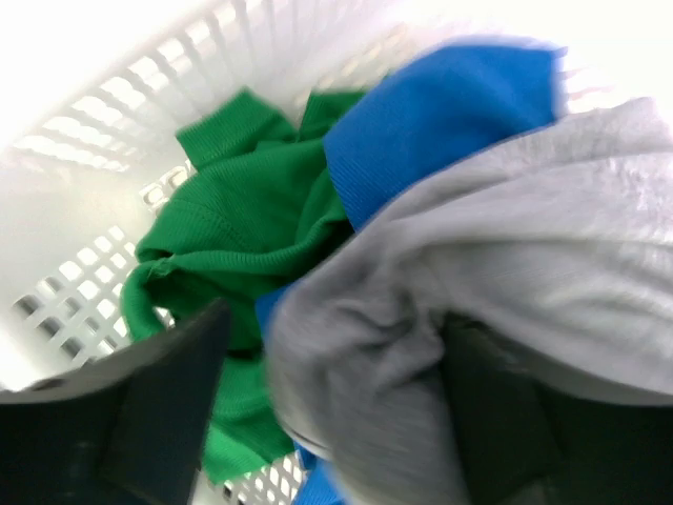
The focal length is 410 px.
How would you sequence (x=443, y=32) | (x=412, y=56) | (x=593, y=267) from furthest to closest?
(x=412, y=56) > (x=443, y=32) > (x=593, y=267)

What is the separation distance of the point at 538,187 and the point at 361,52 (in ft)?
0.521

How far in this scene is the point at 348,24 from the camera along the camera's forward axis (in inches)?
8.64

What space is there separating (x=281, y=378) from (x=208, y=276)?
2.47 inches

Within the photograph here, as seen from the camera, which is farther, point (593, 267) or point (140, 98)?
point (140, 98)

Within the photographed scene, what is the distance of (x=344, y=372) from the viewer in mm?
113

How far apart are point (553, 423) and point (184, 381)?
0.272 feet

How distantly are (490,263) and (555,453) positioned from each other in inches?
2.04

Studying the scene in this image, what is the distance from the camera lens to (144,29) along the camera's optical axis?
0.427 feet

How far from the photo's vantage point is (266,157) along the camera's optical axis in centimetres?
17.3

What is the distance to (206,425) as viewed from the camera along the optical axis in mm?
122

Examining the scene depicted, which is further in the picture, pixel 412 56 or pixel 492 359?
pixel 412 56

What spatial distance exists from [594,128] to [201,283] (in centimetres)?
15.0

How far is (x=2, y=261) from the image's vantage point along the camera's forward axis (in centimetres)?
14.1

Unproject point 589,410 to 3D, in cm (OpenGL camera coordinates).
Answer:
(3.6, -2.2, -5.7)

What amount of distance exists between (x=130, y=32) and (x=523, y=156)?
12.7 cm

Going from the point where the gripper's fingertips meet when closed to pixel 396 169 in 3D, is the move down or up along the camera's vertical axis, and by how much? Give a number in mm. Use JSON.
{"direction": "up", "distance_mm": 48}

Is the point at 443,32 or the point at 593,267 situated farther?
the point at 443,32

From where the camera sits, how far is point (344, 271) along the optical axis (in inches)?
4.78

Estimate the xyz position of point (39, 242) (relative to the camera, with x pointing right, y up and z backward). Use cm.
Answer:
(-11.1, 0.5, -15.0)

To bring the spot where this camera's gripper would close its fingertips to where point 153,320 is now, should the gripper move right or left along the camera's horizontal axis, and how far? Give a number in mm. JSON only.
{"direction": "left", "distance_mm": 69}

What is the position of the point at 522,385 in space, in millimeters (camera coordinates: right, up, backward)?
(35, -25, -78)

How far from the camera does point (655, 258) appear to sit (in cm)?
10.5

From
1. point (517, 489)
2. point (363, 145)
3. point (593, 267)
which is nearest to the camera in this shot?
point (517, 489)

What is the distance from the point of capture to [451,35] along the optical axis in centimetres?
20.8

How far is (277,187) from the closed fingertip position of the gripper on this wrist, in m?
0.060

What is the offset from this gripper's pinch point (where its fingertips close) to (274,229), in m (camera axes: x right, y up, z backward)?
(-0.025, 0.031, -0.027)
